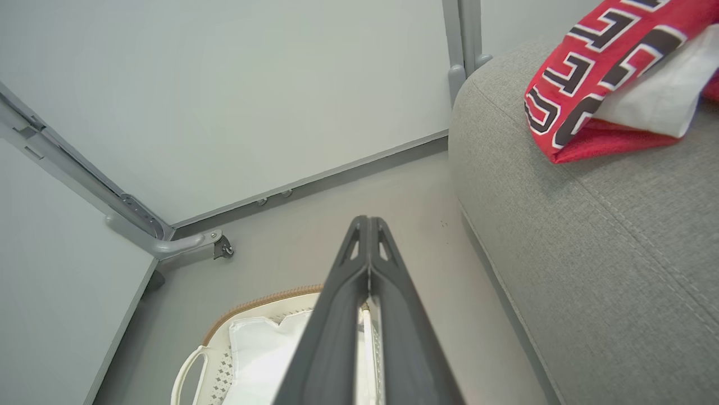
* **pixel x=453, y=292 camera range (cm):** 51.8
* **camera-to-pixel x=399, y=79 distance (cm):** 64.8
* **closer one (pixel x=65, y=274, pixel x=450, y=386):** pixel x=450, y=386
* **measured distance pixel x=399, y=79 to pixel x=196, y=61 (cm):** 44.6
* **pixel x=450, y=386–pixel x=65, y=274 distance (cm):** 83.2
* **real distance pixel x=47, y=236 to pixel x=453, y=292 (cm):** 83.8
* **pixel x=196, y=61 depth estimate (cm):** 58.2
